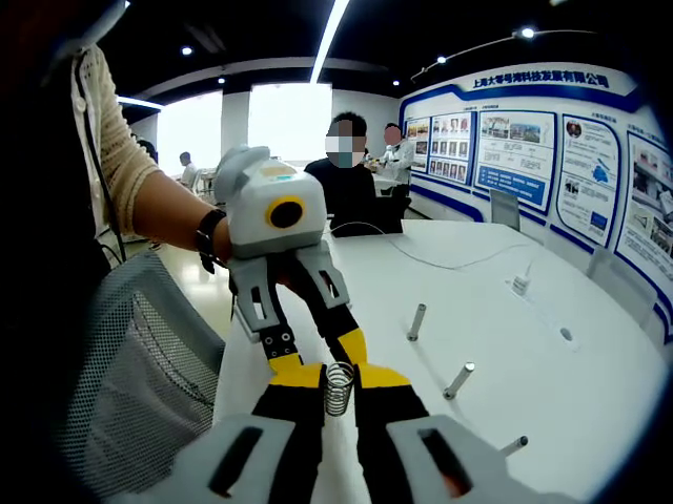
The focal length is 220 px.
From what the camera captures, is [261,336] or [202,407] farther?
[202,407]

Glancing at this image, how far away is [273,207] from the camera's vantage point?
133mm

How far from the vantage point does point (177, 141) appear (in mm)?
3225

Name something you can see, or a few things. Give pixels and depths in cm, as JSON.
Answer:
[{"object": "blue-and-white wall boards", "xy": [515, 146], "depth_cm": 158.1}]

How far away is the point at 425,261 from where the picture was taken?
0.51m

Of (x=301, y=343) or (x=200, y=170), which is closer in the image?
(x=301, y=343)

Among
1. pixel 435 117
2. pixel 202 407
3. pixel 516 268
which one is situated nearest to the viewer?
pixel 202 407

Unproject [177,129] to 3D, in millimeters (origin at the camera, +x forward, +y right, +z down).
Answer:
(3109, -3456, -2759)

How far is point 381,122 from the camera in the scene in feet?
13.37

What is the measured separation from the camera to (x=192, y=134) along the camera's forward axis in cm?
330.2

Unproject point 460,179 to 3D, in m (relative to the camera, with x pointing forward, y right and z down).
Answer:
(2.652, 1.683, -1.141)

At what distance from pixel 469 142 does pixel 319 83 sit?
10.431 ft

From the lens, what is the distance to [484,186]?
7.293 ft

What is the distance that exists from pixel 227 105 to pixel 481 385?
5.18 meters

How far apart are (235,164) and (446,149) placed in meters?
3.56

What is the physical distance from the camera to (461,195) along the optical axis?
106.41 inches

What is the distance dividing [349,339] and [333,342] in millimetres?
12

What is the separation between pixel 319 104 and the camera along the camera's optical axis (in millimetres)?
3690
